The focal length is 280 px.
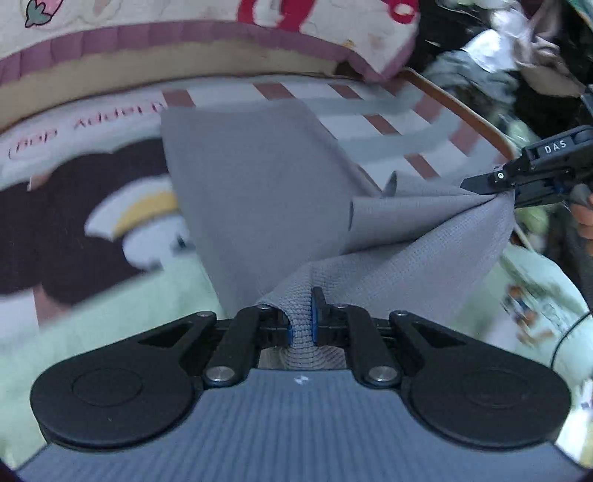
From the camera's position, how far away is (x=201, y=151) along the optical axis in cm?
31.3

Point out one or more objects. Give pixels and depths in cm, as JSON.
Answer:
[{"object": "pale green sheet", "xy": [122, 297], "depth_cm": 19.3}, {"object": "cartoon cushion", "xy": [74, 208], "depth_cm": 21.8}]

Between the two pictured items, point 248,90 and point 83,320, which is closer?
point 83,320

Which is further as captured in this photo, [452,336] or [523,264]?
[523,264]

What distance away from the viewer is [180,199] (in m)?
0.27

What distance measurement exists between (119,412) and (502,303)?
0.51 m

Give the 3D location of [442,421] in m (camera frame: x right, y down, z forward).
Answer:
(0.030, 0.040, 0.042)

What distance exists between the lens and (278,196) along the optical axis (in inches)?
12.41

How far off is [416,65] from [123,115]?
0.69 m

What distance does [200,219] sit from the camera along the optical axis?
262mm

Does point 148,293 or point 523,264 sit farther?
point 523,264

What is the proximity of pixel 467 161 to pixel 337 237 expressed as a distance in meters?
0.46

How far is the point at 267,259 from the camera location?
260 millimetres

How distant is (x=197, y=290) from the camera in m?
0.22

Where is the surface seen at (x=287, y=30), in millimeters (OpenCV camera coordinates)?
(-23, -398, 440)

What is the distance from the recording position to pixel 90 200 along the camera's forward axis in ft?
0.76

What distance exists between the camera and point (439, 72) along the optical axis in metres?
0.55

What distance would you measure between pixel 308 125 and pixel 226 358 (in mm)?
419
